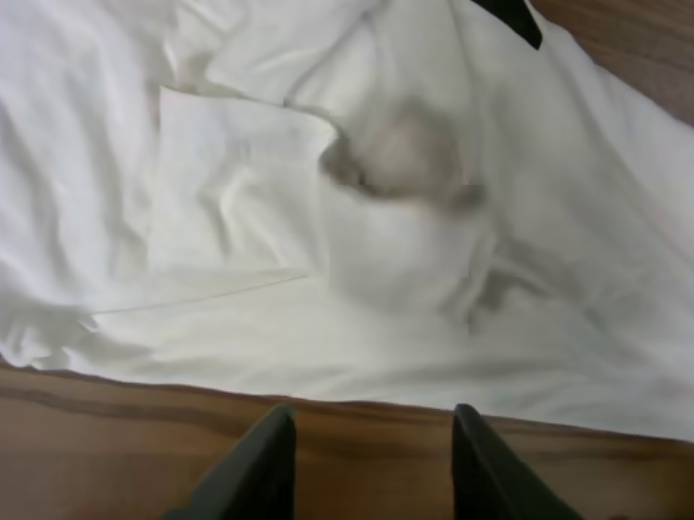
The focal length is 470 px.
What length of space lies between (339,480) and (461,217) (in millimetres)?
187

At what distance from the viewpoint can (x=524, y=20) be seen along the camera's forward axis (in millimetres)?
178

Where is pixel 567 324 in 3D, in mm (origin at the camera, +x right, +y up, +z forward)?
(126, -37, 260)

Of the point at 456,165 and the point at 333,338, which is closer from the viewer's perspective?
the point at 456,165

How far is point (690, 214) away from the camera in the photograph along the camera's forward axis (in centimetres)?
23.5

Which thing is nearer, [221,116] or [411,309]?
[221,116]

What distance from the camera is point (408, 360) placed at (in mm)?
256

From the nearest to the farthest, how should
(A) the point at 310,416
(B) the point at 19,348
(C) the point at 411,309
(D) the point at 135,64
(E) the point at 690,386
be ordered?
(D) the point at 135,64 < (B) the point at 19,348 < (C) the point at 411,309 < (A) the point at 310,416 < (E) the point at 690,386

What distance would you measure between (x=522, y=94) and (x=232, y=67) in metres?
0.12

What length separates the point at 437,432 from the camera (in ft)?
0.94

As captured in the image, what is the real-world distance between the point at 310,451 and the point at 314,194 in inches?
6.33

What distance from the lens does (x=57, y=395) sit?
0.23m

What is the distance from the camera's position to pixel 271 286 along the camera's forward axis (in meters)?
0.22

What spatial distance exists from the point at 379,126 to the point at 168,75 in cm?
8.2

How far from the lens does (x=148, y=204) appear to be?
0.20 meters

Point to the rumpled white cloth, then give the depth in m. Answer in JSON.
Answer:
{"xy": [349, 217], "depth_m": 0.211}

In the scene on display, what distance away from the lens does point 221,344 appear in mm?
233

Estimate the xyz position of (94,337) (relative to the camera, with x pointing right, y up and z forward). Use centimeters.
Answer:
(-11.5, -3.5, 22.1)
